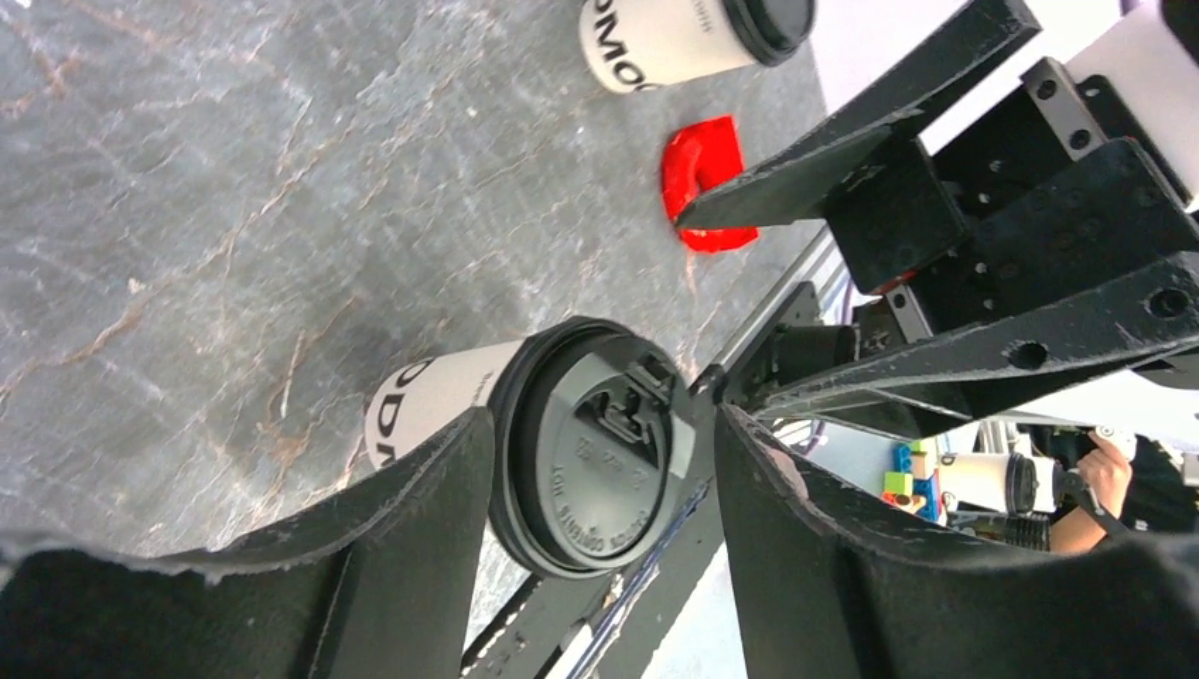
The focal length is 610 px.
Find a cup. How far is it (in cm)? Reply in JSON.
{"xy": [659, 43], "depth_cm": 33.8}
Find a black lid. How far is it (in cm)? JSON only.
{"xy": [772, 38], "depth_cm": 31.1}
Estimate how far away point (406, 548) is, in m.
0.083
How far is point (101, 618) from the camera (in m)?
0.038
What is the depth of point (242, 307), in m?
0.228
